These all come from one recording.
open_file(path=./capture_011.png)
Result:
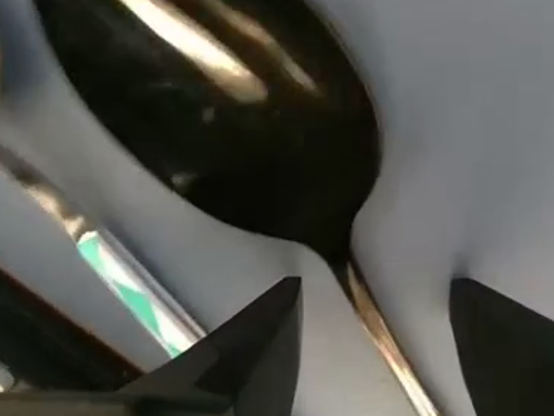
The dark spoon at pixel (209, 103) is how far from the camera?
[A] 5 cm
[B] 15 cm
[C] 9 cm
C
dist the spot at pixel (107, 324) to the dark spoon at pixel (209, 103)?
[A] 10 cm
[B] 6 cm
B
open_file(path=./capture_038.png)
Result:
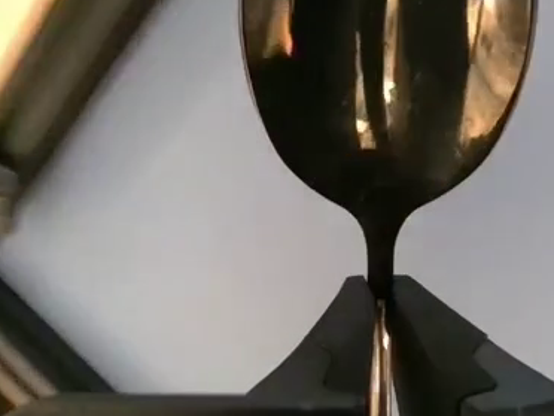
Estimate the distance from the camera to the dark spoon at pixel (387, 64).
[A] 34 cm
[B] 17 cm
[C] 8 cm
C
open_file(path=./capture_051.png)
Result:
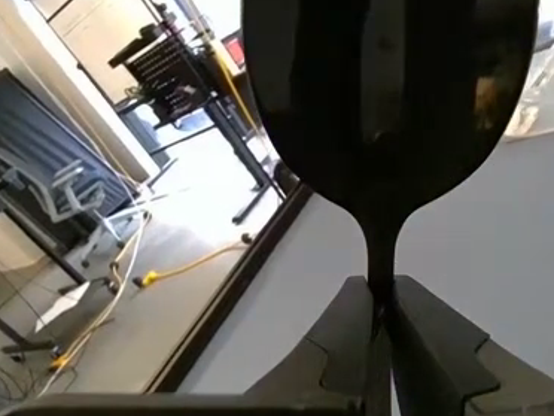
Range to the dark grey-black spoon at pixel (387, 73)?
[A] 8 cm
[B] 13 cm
A
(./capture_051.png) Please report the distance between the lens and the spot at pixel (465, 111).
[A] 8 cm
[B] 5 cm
A
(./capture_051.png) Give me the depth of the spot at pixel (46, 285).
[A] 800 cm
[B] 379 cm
B
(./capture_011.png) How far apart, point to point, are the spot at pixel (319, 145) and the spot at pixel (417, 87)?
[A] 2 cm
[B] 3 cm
A
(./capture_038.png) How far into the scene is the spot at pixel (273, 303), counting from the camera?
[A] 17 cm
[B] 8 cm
A
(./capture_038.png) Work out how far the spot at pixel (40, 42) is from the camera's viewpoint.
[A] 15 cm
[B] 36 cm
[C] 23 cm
A
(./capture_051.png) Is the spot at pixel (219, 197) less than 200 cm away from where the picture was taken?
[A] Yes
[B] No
B
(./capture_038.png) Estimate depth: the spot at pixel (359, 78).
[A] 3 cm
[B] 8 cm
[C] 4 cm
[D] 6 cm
B
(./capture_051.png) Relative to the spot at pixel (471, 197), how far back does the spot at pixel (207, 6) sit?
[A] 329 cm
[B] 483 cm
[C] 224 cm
A
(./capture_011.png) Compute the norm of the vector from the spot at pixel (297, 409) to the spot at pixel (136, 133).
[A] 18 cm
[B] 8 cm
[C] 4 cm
B
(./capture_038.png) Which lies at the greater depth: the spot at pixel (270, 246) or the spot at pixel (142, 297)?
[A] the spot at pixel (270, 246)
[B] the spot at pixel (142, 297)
B
